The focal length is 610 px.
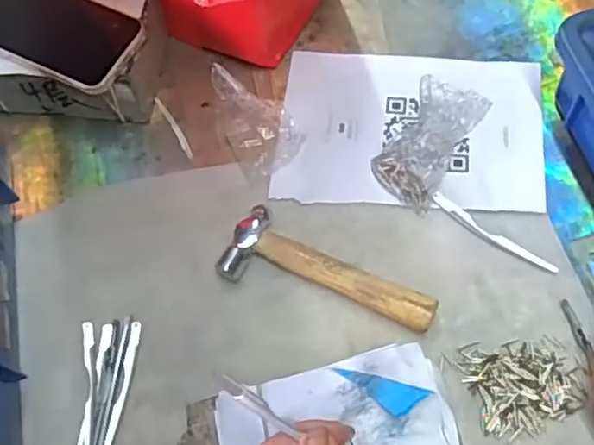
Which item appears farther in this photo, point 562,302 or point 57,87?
point 57,87

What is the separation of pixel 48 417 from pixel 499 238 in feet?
1.123

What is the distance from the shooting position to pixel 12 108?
523mm

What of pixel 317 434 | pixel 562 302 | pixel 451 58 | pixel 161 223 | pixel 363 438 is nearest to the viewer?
pixel 317 434

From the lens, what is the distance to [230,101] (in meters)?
0.503

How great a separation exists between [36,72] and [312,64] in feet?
0.731

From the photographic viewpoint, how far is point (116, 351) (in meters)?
0.432

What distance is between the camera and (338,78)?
0.523 m

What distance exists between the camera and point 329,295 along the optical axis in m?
0.446

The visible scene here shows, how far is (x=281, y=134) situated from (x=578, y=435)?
301 millimetres

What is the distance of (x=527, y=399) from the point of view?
40.3cm

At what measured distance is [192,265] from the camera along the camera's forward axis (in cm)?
45.9

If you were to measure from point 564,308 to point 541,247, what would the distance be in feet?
0.155

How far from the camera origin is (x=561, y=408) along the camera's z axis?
399 millimetres

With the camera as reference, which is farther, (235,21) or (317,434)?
(235,21)

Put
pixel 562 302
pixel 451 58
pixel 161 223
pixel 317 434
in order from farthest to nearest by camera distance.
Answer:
1. pixel 451 58
2. pixel 161 223
3. pixel 562 302
4. pixel 317 434

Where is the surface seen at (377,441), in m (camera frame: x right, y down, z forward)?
(0.047, 0.129, 0.359)

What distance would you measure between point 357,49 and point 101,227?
10.41 inches

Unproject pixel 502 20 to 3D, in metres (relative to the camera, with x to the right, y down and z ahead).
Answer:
(0.180, -0.177, 0.537)

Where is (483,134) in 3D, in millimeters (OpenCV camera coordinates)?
(148, -70, 488)

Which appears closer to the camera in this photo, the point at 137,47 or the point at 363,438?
the point at 363,438

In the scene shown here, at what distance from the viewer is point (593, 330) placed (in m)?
0.416

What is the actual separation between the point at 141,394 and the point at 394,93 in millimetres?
308
